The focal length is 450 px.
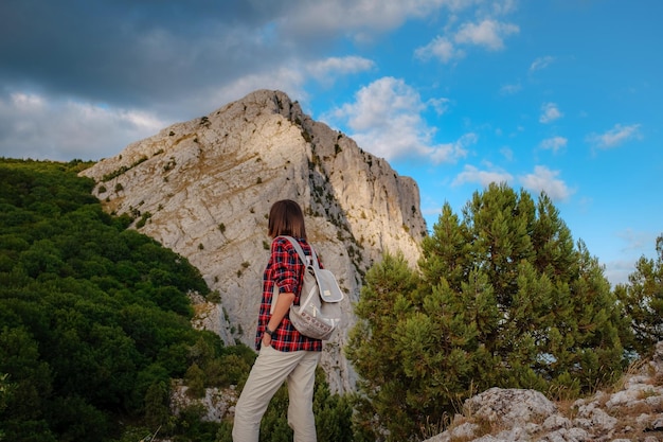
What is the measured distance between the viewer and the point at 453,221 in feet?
34.6

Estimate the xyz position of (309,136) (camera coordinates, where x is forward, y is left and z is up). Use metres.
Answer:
(55.00, 2.66, 10.39)

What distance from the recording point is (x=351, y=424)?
1015 cm

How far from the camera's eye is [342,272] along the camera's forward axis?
3934cm

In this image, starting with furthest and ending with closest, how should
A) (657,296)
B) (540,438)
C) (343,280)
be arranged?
1. (343,280)
2. (657,296)
3. (540,438)

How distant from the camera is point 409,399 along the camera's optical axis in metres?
9.51

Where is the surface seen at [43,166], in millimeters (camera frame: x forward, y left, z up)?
(51750, 33162, 6229)

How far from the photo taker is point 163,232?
38.2 meters

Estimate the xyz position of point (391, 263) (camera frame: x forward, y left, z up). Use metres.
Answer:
(11.16, -1.49, -1.05)

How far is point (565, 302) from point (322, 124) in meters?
52.0

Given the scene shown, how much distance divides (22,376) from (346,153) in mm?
48290

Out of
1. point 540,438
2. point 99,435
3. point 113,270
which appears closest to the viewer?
point 540,438

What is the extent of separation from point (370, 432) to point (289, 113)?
4942 cm

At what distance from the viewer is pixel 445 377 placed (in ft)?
29.8

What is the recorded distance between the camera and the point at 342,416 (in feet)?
32.6

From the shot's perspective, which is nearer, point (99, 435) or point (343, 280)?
point (99, 435)

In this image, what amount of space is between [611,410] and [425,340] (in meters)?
4.06

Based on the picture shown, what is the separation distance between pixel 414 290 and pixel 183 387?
41.2 ft

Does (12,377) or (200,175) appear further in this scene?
(200,175)

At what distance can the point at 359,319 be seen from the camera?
1160 centimetres

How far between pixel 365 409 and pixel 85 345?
1082 cm

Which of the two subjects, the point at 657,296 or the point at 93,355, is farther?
the point at 93,355

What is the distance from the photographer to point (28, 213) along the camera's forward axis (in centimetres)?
3303
